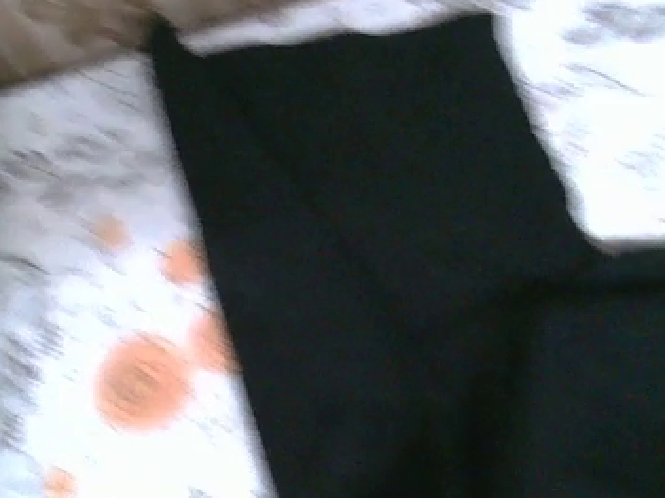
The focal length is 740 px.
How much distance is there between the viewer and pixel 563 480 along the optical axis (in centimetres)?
26.2

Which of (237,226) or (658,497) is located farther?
(237,226)

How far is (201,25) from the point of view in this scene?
0.365m

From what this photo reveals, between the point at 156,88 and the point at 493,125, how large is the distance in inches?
5.93

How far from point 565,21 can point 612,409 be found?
0.165 metres

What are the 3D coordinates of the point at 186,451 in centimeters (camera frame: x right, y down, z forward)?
(-5.8, 8.0, 28.2)

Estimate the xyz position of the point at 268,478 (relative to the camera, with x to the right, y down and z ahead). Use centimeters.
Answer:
(-2.5, 8.8, 27.5)

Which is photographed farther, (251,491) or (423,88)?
(423,88)

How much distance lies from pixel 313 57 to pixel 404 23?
4.3 cm

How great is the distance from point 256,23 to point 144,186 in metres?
0.093

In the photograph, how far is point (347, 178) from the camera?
31.5cm

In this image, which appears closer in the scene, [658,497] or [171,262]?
[658,497]

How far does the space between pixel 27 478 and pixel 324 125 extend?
0.193 meters

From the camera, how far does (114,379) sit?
294mm

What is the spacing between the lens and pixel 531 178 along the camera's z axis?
308 mm

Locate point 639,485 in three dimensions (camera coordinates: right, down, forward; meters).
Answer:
(0.108, 0.084, 0.263)

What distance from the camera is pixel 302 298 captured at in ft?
0.981

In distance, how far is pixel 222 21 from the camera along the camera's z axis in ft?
1.190

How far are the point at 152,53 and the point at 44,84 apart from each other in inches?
2.15

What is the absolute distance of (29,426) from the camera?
290 millimetres

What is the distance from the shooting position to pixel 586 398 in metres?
0.275
